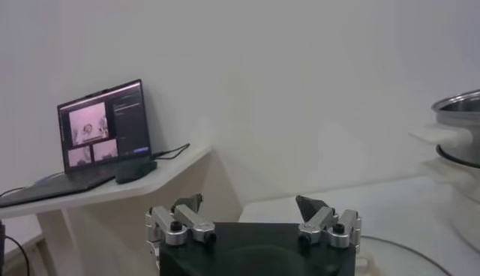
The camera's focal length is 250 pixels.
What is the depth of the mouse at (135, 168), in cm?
52.9
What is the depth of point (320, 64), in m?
0.667
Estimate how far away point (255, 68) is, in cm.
70.4
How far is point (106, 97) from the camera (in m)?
0.792
